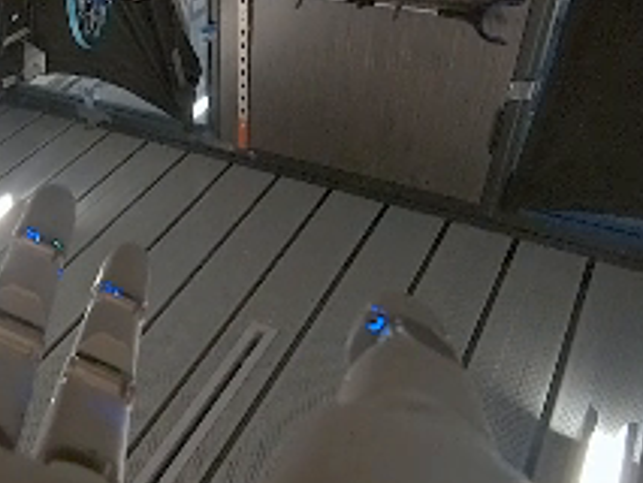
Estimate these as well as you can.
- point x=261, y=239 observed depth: 2288 millimetres.
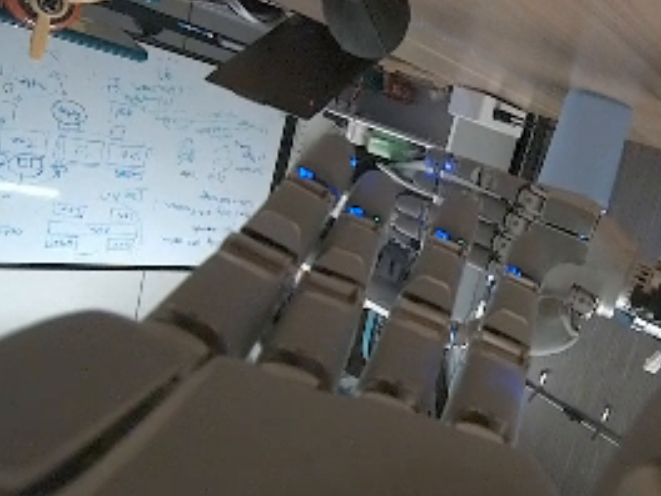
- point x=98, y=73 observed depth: 2064 millimetres.
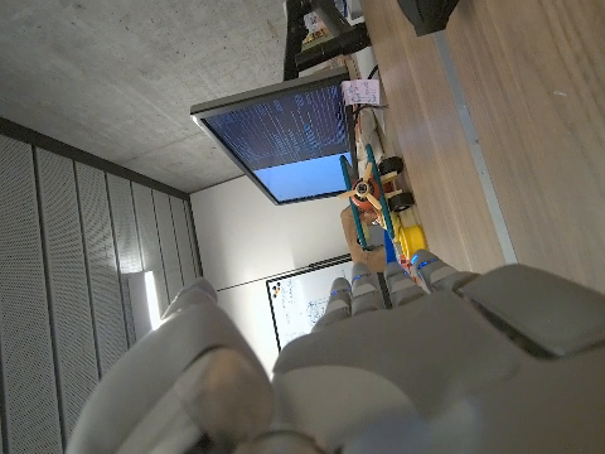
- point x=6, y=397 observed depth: 1063 millimetres.
